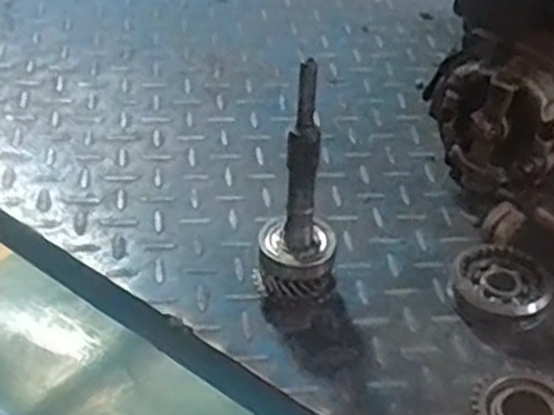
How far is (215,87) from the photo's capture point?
814 mm

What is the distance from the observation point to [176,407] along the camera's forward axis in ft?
4.763

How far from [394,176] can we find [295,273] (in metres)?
0.189

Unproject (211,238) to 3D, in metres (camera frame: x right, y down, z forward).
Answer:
(-0.049, 0.024, 0.641)

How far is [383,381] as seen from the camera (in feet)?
1.717

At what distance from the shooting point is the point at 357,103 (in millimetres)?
795

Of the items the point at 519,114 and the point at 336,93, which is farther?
the point at 336,93

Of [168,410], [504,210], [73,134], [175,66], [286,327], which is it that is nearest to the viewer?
[286,327]

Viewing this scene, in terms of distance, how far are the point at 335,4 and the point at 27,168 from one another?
1.371 feet

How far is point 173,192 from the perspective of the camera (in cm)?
69.2

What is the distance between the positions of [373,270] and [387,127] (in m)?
0.199

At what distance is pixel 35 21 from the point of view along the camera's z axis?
3.045 ft

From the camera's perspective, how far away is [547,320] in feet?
1.862

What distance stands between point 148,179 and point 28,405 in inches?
38.86

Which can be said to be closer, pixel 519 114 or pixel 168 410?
pixel 519 114

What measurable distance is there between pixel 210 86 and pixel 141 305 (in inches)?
11.55

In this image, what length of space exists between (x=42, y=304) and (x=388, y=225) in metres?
1.170

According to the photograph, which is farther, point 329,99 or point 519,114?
point 329,99

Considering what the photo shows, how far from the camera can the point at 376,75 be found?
0.827 meters

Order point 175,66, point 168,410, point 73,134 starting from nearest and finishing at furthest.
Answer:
point 73,134
point 175,66
point 168,410

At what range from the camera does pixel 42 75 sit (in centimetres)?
85.0

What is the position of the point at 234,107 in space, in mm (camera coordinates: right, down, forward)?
(-39, -92, 790)

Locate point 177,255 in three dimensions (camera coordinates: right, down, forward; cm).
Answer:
(-7.3, 3.6, 62.6)
